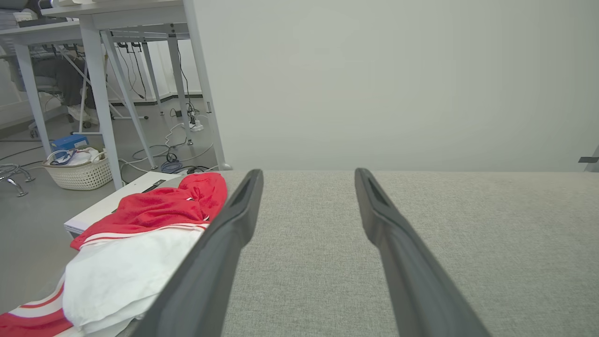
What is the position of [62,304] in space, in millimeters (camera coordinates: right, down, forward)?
(-210, 129, 189)

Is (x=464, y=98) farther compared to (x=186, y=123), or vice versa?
(x=186, y=123)

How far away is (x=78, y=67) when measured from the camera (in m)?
1.757

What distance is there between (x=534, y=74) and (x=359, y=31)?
0.464 m

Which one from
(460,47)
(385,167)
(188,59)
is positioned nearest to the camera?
(460,47)

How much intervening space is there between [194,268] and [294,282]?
21.8cm

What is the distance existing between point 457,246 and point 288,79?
1.734 ft

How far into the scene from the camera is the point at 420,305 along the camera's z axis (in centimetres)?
5.3

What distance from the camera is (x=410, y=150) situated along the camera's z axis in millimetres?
687

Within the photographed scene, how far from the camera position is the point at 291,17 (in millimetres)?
551

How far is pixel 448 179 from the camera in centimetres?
43.8

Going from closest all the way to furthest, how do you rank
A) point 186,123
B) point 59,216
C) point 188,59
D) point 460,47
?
1. point 460,47
2. point 59,216
3. point 186,123
4. point 188,59

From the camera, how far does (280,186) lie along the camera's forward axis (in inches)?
16.64

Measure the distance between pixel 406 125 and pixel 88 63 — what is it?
44.05 inches

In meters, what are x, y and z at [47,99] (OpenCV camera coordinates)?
(-2.229, -0.548, 1.914)

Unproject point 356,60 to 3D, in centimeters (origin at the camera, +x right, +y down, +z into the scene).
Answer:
(14.9, -25.9, 58.3)

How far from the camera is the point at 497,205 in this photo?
1.133 ft

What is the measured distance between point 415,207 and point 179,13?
805mm

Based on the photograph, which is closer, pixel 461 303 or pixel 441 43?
pixel 461 303

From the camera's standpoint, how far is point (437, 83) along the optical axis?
0.589 m

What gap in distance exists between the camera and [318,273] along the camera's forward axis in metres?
0.258

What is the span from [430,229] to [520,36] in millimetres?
569

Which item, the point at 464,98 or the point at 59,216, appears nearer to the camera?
the point at 464,98
